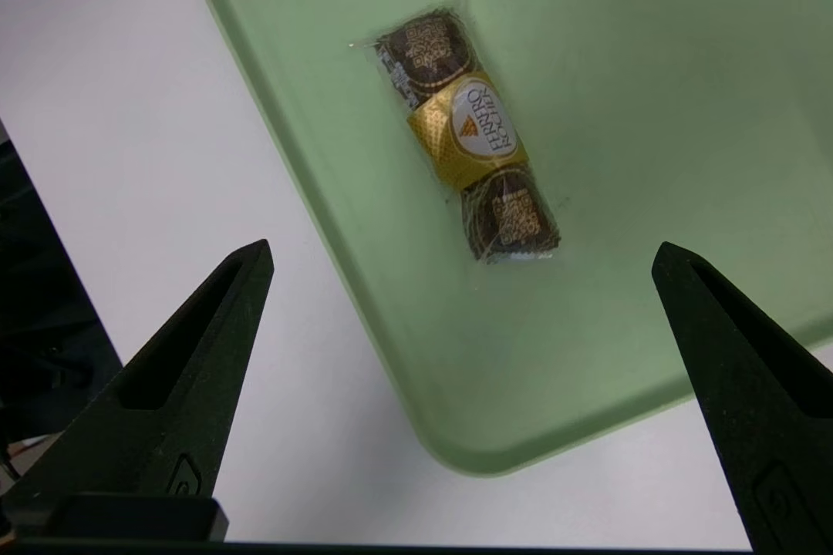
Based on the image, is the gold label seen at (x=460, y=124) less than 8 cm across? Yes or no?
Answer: yes
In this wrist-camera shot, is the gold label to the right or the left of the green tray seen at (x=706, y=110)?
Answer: left
